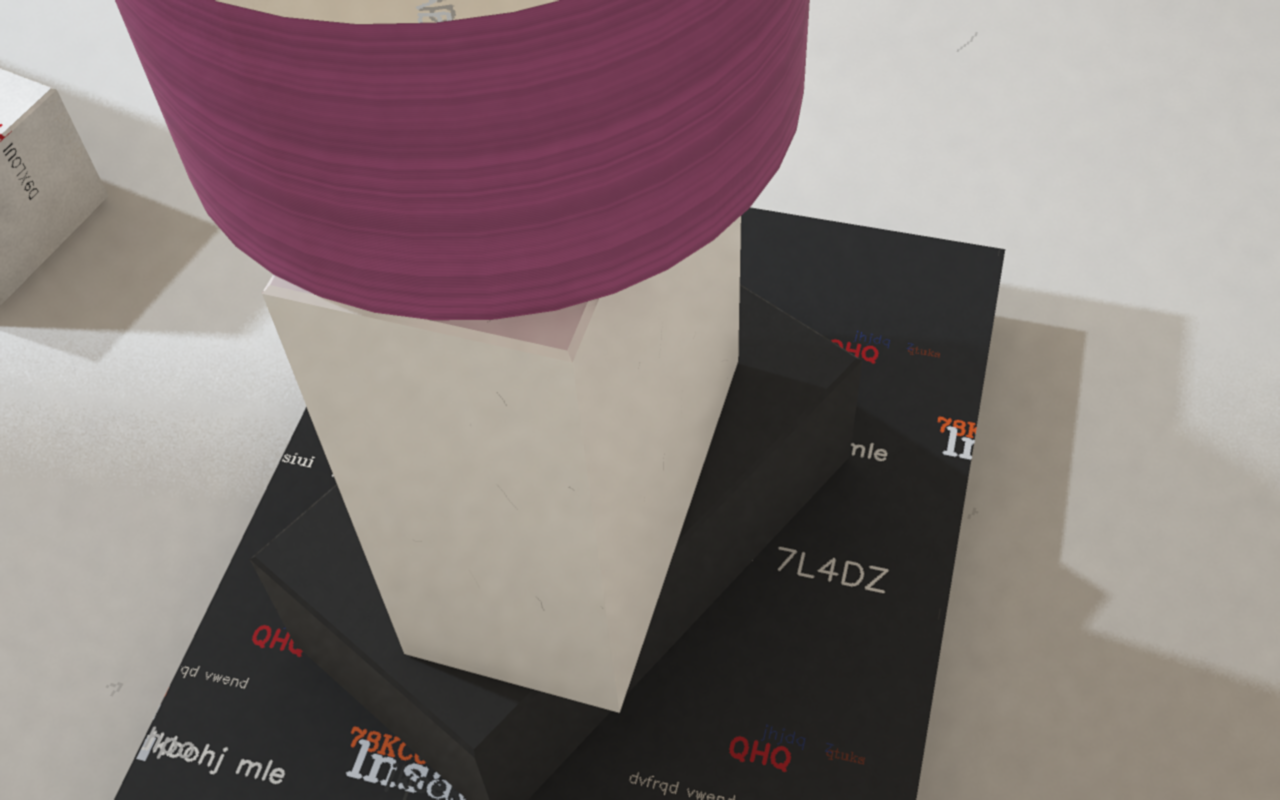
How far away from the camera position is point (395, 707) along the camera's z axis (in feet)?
0.792

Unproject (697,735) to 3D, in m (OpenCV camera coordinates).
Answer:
(0.010, 0.060, 0.258)

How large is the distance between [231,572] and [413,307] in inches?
5.76

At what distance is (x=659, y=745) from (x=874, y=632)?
4.5cm

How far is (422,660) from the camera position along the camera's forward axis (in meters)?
0.232

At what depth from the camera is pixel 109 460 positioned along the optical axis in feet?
1.066

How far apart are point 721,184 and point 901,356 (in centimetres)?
15.9

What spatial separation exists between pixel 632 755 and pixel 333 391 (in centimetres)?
11.2

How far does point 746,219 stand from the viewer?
1.084 ft

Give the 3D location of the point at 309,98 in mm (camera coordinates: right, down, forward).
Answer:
(-30, -27, 131)

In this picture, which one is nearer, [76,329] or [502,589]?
[502,589]

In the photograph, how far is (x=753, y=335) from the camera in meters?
0.268

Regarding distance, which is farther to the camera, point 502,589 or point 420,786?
point 420,786

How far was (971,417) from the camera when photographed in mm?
296

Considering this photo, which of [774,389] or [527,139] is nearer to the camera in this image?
[527,139]

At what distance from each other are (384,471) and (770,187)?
20.3cm

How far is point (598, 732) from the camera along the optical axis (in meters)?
0.259

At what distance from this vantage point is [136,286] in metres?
0.355

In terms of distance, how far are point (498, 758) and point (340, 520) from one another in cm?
5.0

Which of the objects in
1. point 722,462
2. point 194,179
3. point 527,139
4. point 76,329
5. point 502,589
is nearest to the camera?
point 527,139

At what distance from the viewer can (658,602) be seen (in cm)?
24.9

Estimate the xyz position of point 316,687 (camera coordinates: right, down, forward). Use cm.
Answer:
(-6.0, 5.3, 26.7)

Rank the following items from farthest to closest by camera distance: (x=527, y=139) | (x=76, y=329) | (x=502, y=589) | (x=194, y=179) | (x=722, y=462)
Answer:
(x=76, y=329)
(x=722, y=462)
(x=502, y=589)
(x=194, y=179)
(x=527, y=139)
